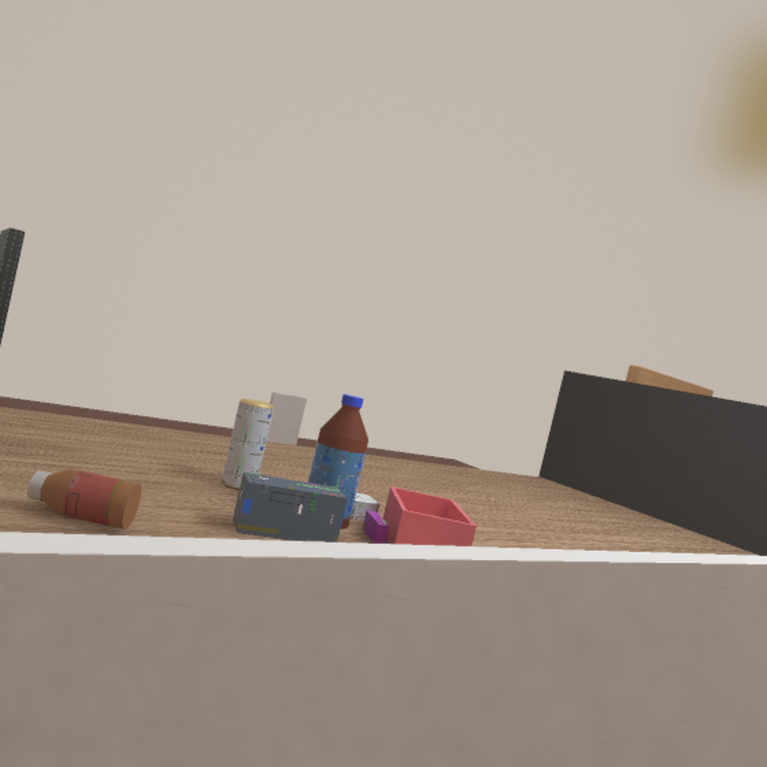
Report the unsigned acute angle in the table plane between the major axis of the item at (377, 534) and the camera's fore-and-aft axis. 16°
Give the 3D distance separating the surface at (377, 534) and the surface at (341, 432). 0.144 metres
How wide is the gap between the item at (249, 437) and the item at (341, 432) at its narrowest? 0.103 metres
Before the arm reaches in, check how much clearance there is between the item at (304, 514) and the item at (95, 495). 0.114 metres
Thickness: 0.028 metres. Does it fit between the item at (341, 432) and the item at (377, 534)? No
